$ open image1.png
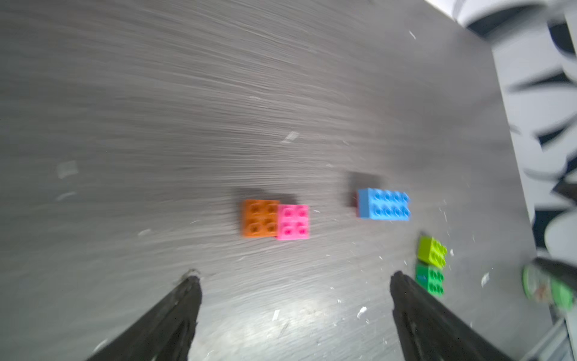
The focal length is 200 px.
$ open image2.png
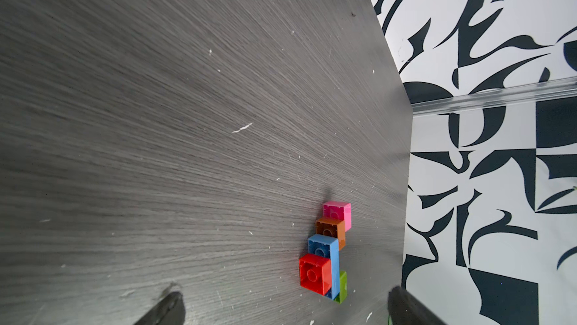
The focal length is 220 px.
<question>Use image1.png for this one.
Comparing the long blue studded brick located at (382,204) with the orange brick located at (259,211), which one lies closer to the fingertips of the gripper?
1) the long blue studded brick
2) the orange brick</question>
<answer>2) the orange brick</answer>
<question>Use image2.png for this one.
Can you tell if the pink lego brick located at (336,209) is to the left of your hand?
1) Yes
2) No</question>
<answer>2) No</answer>
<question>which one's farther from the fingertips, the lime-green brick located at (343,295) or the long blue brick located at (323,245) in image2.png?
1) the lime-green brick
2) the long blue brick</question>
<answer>1) the lime-green brick</answer>
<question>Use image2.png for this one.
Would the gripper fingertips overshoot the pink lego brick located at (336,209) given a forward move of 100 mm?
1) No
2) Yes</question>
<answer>1) No</answer>
